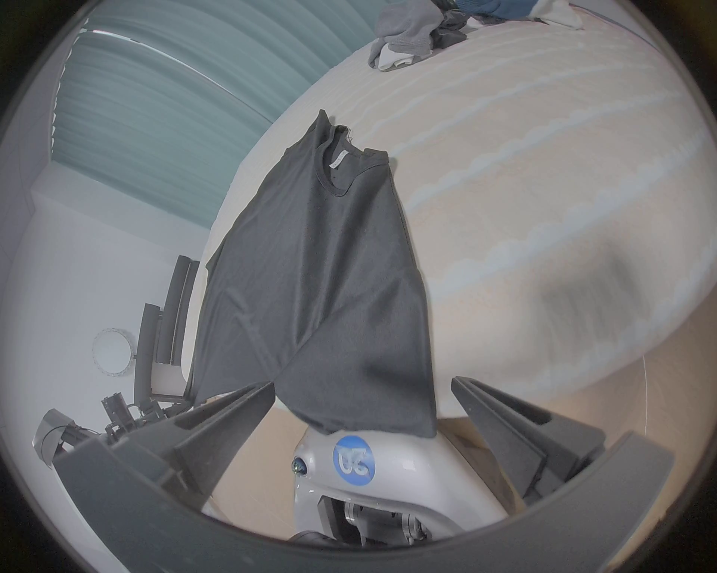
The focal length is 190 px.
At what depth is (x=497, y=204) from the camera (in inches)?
4.22

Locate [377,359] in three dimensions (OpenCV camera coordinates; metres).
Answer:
(0.013, 0.050, 0.126)

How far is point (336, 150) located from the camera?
0.24 m

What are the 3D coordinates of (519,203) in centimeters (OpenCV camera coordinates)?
(10.6, -5.4, 9.8)

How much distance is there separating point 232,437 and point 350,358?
0.09m

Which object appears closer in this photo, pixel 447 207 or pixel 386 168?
pixel 447 207

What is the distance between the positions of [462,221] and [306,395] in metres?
0.19

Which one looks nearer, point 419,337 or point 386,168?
point 419,337

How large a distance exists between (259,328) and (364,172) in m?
0.23

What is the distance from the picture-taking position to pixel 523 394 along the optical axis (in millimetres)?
82

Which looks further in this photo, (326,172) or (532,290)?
(326,172)

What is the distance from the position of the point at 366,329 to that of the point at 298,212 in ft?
0.65

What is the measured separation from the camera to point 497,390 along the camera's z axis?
2.56 inches

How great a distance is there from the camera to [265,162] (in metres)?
0.55

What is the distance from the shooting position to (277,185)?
0.34m

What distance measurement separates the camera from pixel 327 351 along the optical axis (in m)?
0.15

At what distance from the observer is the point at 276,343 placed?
0.21 metres

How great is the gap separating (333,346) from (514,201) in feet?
0.55

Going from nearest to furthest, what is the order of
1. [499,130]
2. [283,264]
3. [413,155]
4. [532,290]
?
[532,290], [499,130], [413,155], [283,264]

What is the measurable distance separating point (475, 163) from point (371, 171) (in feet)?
0.32

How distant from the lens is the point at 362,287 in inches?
5.99

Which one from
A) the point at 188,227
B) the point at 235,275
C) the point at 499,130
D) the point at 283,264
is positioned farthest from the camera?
the point at 188,227

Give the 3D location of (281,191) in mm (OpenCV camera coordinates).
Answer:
(-138, -171, 314)
